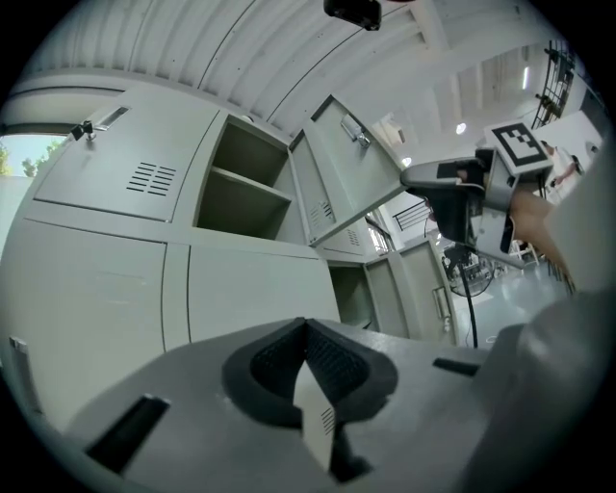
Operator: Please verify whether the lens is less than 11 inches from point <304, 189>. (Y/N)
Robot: N.
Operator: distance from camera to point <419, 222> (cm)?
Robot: Approx. 419.9 centimetres.
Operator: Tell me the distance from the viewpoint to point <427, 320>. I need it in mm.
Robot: Approx. 331 millimetres.
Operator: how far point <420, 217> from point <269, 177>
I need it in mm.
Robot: Approx. 5524 millimetres.
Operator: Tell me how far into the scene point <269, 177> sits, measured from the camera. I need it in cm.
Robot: Approx. 58.0 centimetres.
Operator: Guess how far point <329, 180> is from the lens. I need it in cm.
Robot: Approx. 31.5 centimetres.
